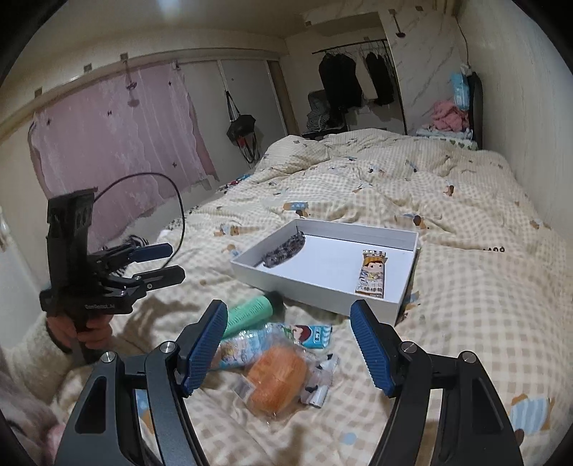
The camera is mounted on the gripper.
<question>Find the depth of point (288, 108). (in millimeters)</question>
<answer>2599 mm.</answer>
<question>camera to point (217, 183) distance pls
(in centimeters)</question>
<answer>191.2 cm.</answer>
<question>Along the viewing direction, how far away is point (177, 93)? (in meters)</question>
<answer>1.366 m.</answer>
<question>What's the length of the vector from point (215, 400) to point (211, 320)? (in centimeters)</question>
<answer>17.1 cm.</answer>
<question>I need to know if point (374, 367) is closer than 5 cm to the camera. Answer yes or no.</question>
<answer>No.</answer>
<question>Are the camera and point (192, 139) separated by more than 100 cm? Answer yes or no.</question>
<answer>Yes.</answer>
